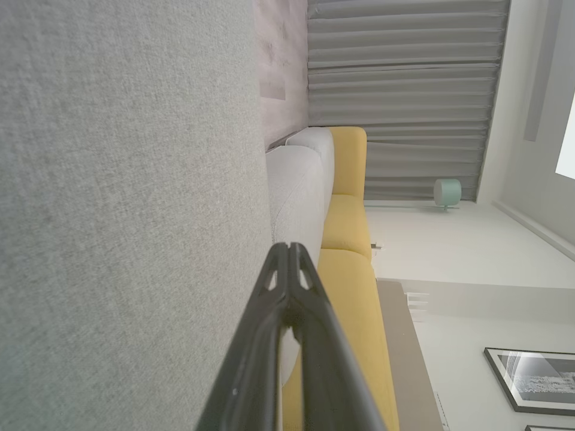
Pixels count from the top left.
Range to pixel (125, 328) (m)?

0.171 meters

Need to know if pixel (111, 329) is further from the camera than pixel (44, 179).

yes

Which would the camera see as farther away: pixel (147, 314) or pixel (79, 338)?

pixel (147, 314)

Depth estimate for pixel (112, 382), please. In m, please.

0.159 meters

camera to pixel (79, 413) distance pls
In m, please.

0.137 meters

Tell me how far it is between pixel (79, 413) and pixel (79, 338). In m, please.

0.038 meters

